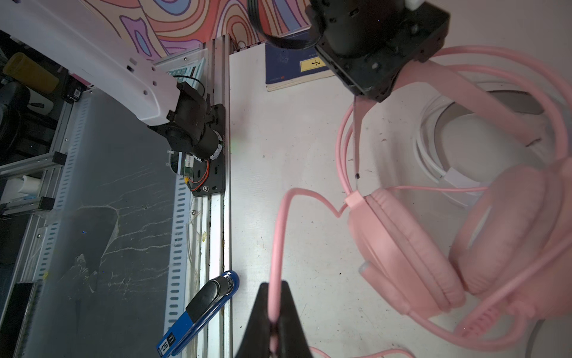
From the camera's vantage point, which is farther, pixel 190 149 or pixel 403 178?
pixel 190 149

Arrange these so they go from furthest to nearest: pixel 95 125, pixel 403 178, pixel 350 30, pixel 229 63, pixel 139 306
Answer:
pixel 95 125, pixel 229 63, pixel 139 306, pixel 403 178, pixel 350 30

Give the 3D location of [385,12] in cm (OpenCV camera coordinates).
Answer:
(7.7, -10.7, 13.9)

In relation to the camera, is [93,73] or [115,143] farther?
[115,143]

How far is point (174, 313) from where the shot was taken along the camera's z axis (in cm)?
36.1

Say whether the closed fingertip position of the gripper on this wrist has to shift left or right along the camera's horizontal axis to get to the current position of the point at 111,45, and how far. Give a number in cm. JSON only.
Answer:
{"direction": "left", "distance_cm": 18.5}

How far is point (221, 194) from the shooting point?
0.408 m

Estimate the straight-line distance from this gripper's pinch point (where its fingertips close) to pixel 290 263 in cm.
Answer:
25.5

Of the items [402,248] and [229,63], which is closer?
[402,248]

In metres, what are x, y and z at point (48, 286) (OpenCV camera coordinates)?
(-0.517, 0.233, 0.457)

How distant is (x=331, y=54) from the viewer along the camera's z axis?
0.175m

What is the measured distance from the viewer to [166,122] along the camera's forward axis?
0.982ft

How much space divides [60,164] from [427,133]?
0.886 meters

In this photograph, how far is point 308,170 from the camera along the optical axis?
1.221 feet

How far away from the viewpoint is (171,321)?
1.175 feet

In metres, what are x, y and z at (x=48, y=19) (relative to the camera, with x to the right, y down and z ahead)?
(-0.210, -0.138, 0.186)

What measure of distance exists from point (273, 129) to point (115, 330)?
474mm

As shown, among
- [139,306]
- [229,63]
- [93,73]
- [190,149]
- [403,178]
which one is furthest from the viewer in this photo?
[229,63]

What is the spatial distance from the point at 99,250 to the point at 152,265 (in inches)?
6.09

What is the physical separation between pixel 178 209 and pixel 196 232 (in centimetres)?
6.8

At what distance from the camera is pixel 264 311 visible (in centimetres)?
7.3

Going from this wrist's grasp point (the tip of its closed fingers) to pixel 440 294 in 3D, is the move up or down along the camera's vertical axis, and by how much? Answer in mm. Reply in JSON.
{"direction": "down", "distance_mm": 25}

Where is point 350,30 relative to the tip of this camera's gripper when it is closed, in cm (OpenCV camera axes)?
(5.5, -14.8, 4.7)

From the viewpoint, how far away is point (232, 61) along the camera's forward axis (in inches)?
20.11

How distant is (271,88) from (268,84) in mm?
11

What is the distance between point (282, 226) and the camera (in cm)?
10.1

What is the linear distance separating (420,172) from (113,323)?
0.611 metres
